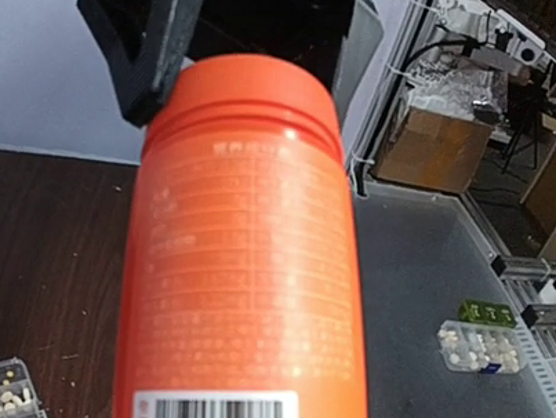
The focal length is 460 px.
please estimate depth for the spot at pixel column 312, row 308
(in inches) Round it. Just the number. 3
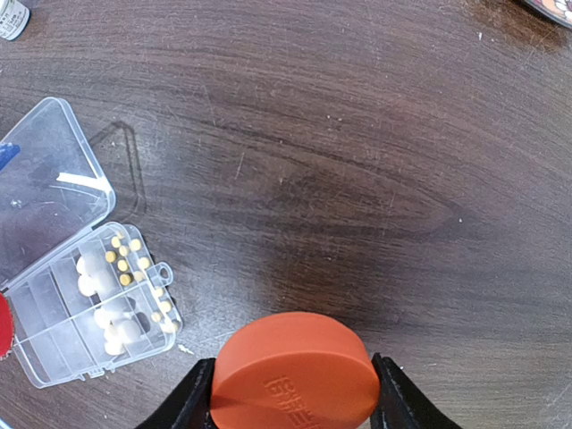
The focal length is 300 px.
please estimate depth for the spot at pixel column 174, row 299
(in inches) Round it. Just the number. 5
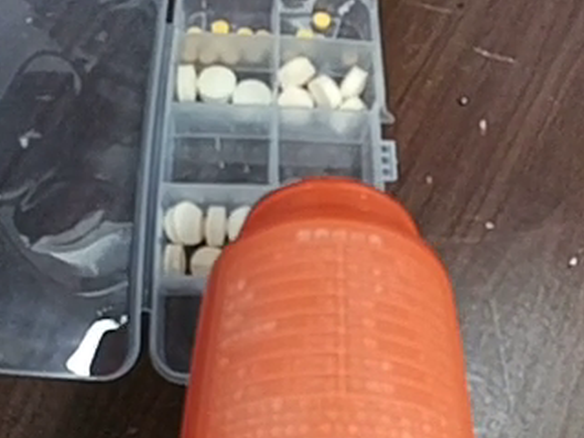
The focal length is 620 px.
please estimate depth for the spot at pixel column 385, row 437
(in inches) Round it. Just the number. 3
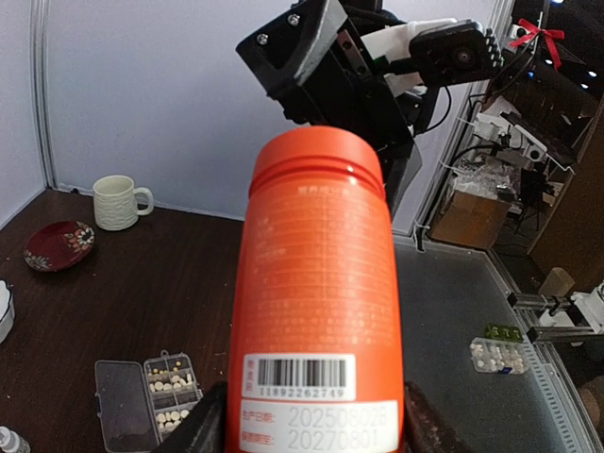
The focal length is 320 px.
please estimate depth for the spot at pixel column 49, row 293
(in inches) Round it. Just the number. 16
